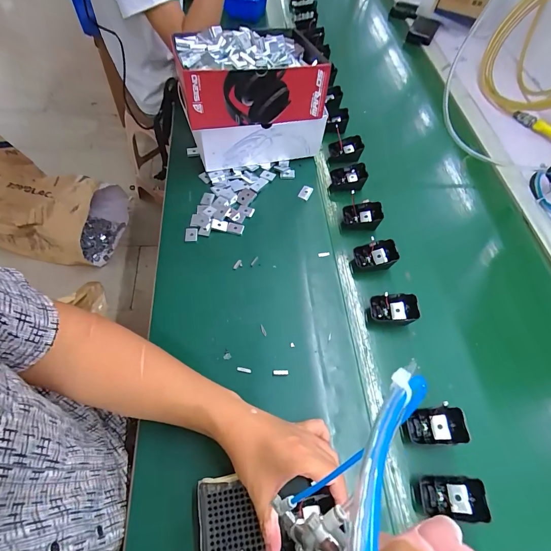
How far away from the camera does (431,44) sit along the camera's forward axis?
1.024 meters

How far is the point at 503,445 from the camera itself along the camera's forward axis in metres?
0.469

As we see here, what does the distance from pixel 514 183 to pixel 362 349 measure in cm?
49.7

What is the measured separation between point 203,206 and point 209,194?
0.029 m

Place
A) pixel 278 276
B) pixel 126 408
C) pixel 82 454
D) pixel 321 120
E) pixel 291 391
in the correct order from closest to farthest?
pixel 82 454 → pixel 126 408 → pixel 291 391 → pixel 278 276 → pixel 321 120

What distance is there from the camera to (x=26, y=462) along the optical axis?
0.256 meters

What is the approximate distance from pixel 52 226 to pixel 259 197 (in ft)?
3.127

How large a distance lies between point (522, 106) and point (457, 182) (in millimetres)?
322

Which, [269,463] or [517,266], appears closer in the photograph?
[269,463]

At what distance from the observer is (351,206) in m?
0.602

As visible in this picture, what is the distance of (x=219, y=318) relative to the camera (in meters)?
0.497

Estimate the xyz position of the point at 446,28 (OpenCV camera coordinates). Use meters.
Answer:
(0.560, -0.807, 1.064)

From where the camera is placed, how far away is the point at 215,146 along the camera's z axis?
575 mm

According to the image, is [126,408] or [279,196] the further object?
[279,196]

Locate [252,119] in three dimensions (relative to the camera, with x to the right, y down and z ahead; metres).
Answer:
(-0.039, -0.269, 0.562)

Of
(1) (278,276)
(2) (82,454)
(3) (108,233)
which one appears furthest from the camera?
(3) (108,233)

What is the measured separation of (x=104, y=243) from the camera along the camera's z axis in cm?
133.9

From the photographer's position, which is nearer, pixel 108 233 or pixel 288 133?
pixel 288 133

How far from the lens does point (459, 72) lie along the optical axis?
908 mm

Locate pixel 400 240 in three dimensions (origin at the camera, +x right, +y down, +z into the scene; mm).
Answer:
(384, -107, 999)

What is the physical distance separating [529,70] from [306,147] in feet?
2.559

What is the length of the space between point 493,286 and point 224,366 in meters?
0.489

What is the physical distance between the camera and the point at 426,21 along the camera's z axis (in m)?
1.027
